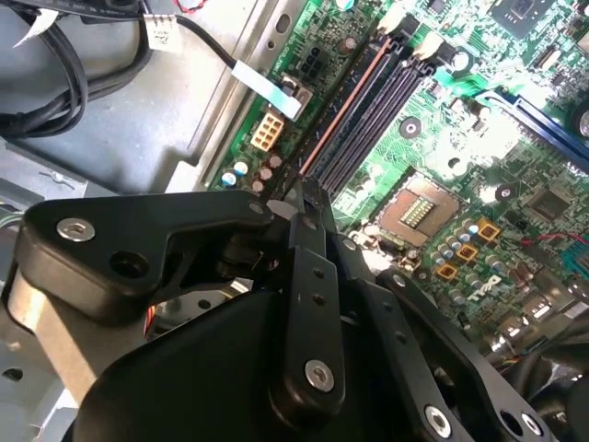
### Estimate the distance that separates the spot at pixel [383, 96] and the spot at pixel [233, 217]. [cm]
12.1cm

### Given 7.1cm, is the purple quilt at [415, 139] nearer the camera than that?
not in this picture

### Give the pixel coordinates of any ram.
[345, 105]

